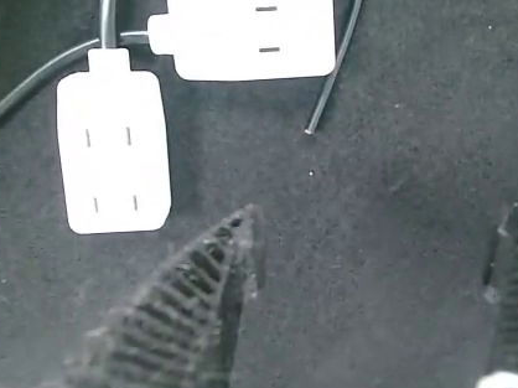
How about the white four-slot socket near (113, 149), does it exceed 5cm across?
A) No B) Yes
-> A
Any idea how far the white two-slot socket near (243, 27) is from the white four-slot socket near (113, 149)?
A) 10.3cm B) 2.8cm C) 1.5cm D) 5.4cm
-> D
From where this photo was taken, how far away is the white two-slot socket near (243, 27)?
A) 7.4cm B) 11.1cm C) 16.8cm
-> C
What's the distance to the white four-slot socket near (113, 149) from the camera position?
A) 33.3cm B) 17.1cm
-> B
